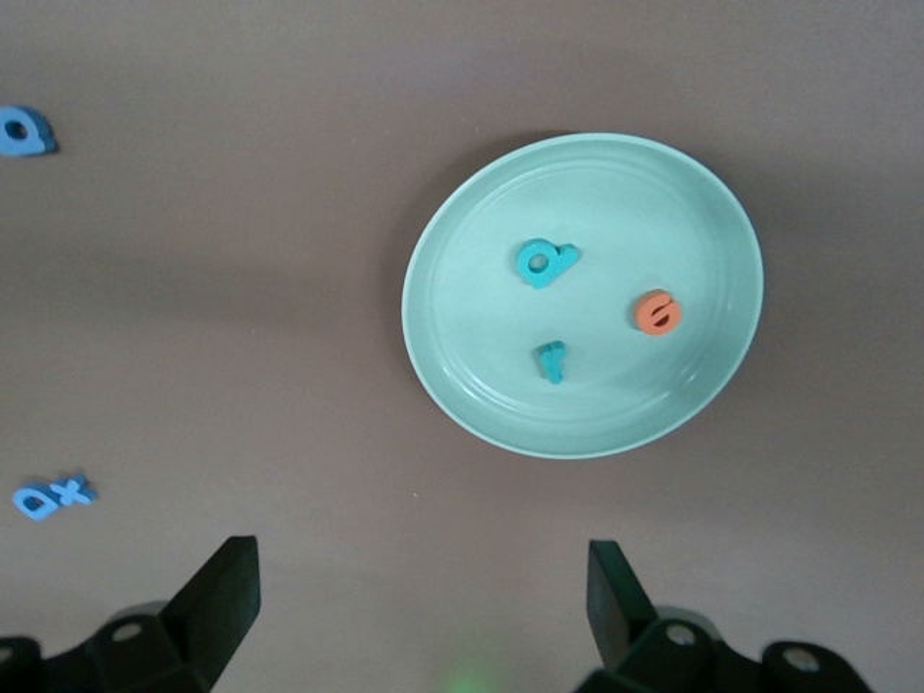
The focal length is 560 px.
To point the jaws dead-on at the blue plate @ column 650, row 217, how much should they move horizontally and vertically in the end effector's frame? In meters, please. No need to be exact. 0.11 meters to the right; 0.11 meters up.
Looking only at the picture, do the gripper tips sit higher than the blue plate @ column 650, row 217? No.
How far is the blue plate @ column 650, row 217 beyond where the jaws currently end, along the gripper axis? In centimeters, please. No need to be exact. Approximately 15 centimeters.
